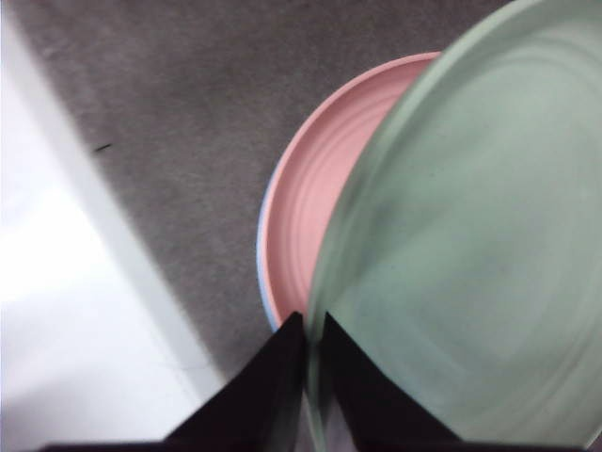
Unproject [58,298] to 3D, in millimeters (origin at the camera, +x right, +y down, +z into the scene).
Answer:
(-133, 39, 227)

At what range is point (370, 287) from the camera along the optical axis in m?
0.129

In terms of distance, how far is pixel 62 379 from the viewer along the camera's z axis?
0.742ft

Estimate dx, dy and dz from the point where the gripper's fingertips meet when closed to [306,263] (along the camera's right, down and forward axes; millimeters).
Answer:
(-2, -8, 113)

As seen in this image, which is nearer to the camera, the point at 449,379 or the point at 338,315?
the point at 338,315

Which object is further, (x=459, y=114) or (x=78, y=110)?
(x=78, y=110)

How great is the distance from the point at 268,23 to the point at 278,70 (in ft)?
0.090

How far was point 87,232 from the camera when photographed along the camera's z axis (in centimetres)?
23.0

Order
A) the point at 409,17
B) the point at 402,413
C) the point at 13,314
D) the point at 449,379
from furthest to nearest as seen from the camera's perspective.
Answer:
the point at 409,17 → the point at 13,314 → the point at 449,379 → the point at 402,413

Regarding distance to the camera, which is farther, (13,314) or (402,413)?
(13,314)

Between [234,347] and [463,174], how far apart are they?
0.164m

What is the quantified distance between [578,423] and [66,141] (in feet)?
0.936

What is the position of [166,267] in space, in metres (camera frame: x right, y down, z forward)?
(-0.079, 0.024, 0.236)

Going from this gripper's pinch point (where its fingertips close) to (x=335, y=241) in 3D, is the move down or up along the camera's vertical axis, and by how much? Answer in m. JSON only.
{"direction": "up", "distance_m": 0.025}

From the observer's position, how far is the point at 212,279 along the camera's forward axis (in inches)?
9.44

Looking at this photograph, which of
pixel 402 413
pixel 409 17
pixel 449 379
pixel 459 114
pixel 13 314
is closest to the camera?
pixel 402 413

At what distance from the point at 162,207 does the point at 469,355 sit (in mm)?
171

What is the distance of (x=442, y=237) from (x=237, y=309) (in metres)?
0.141

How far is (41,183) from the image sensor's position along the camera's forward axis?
0.743ft

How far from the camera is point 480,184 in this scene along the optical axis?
13.8cm

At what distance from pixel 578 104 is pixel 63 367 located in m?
0.264

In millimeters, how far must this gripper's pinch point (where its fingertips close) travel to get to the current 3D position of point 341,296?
13

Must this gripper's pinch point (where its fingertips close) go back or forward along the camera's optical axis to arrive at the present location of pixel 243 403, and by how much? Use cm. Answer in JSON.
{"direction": "back", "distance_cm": 4.7}

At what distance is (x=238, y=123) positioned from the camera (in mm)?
243

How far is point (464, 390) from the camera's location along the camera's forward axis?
164 millimetres

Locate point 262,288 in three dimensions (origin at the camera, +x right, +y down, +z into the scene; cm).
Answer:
(-2.4, 3.4, 22.2)

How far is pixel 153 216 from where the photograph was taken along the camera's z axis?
0.235 metres
